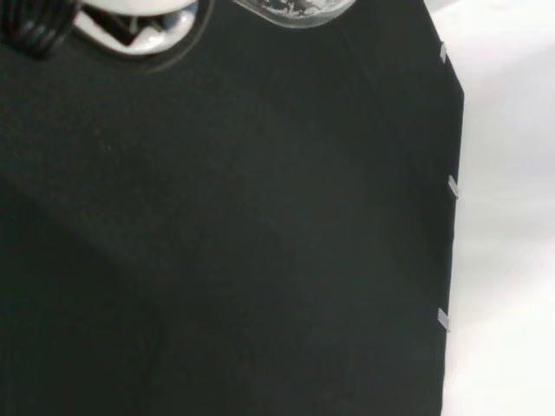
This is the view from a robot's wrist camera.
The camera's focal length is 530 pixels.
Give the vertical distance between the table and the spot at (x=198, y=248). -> It's 0.0 centimetres up.
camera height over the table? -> The camera is at 28.2 centimetres.
